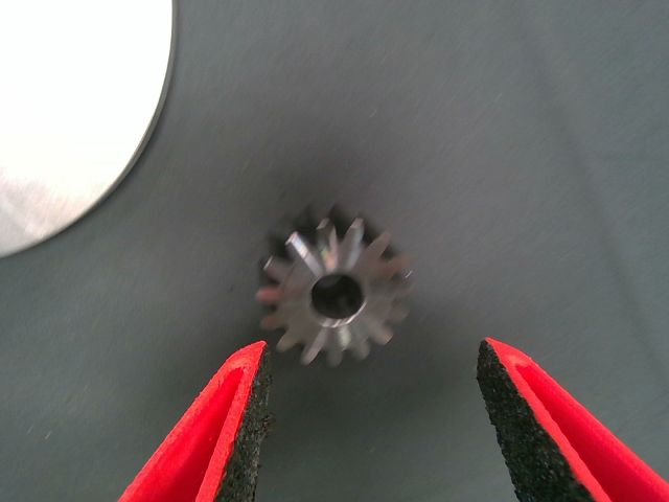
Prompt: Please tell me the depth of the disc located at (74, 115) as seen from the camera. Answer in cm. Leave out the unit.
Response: 9.7

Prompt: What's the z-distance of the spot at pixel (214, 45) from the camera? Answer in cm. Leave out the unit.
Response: 10.5

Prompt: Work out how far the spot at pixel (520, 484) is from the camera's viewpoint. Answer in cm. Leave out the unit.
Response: 7.5

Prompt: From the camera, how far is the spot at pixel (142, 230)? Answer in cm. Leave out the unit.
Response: 11.6

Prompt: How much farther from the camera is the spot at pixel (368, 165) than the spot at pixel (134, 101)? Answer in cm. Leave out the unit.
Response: 2.4

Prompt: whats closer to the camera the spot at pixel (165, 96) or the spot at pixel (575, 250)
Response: spot at pixel (165, 96)

